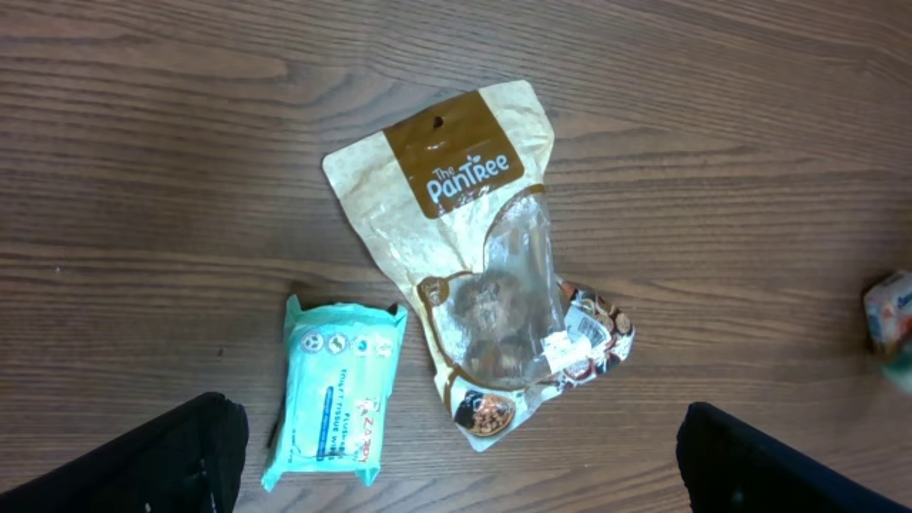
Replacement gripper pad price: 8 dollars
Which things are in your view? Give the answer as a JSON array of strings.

["teal wipes pack", "tan and brown PanTree pouch", "blurry colourful item at the right edge", "brown wood-grain surface", "two black gripper fingers"]

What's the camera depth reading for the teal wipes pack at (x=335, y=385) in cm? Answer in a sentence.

The z-distance from the camera to the teal wipes pack at (x=335, y=385) is 29.3 centimetres.

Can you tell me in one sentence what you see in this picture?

Two black gripper fingers reach over a brown wood-grain surface holding a teal pack of wipes and a tan and brown pouch with a clear window, with something colourful partly visible at the right edge.

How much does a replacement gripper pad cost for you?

A replacement gripper pad costs 8 dollars.

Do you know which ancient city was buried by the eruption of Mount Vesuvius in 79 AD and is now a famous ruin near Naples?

That city is Pompeii.

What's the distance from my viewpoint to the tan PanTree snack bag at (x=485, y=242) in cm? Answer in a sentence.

The z-distance from the camera to the tan PanTree snack bag at (x=485, y=242) is 30.1 centimetres.

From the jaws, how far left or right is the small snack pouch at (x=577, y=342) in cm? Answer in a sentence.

The lateral move that lines the hand up with the small snack pouch at (x=577, y=342) is 7.9 centimetres to the right.

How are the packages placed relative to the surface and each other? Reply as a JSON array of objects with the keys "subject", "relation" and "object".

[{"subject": "teal wipes pack", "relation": "on", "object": "wood-grain surface"}, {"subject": "PanTree pouch", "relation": "on", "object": "wood-grain surface"}, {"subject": "teal wipes pack", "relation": "next to", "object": "PanTree pouch"}]

